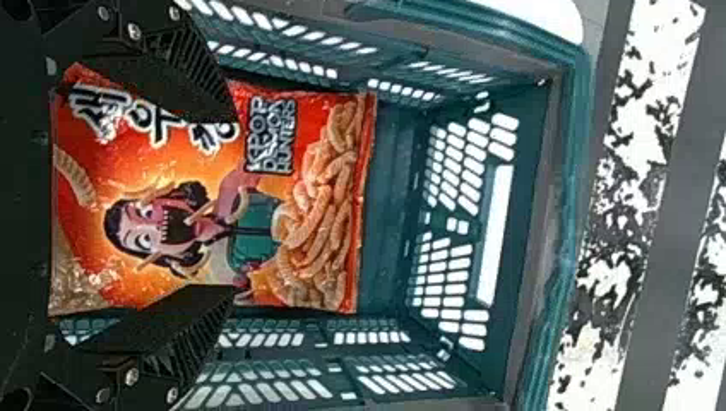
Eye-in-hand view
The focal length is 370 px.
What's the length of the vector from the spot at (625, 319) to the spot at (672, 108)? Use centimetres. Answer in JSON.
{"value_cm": 91.0}

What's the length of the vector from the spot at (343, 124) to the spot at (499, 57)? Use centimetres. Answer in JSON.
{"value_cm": 12.6}

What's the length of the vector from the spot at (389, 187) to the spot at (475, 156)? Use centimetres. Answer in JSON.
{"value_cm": 8.9}

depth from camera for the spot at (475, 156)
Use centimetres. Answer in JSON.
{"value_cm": 26.8}

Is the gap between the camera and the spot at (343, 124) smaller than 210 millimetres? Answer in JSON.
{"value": false}

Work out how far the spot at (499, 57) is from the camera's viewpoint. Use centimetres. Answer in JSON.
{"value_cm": 18.5}

